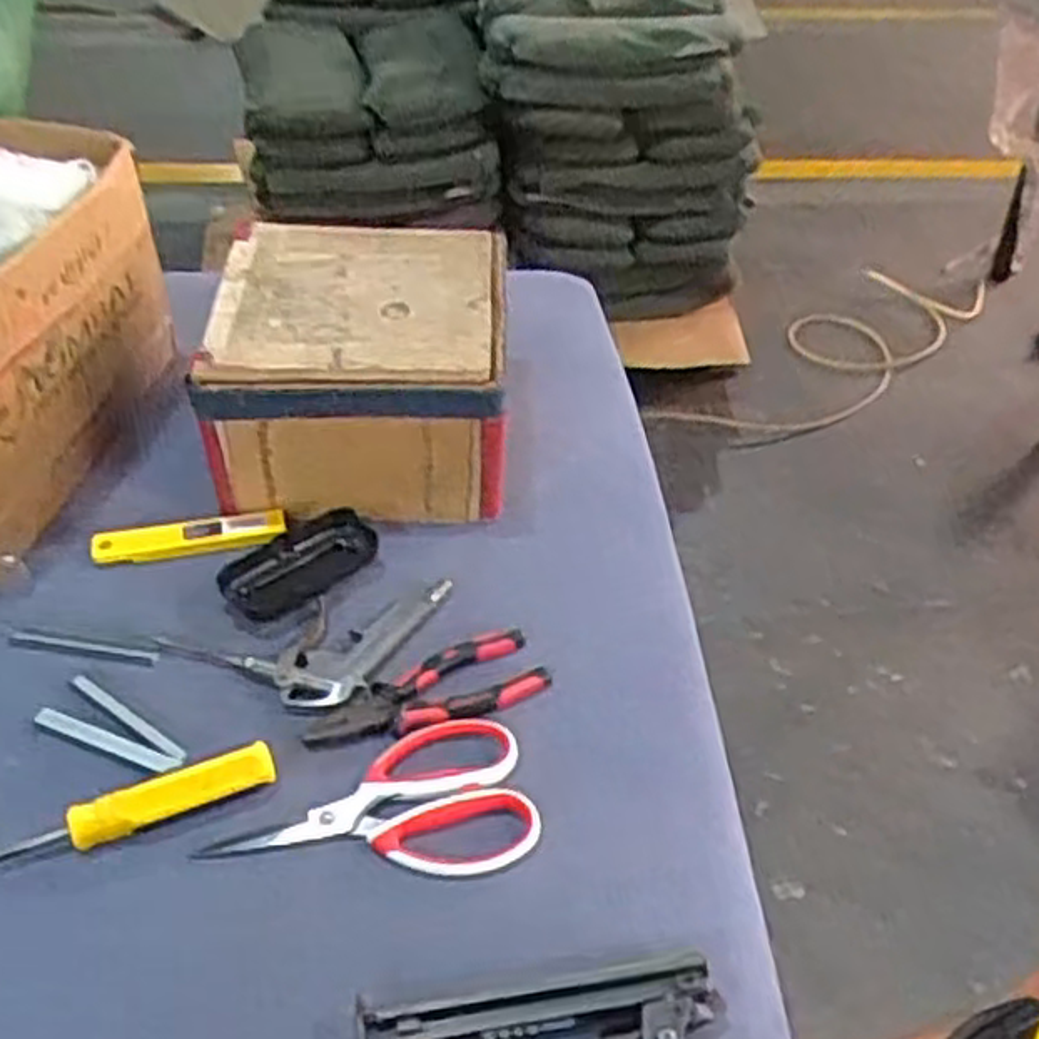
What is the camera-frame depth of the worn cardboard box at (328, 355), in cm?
84.9
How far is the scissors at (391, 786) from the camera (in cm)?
63.3
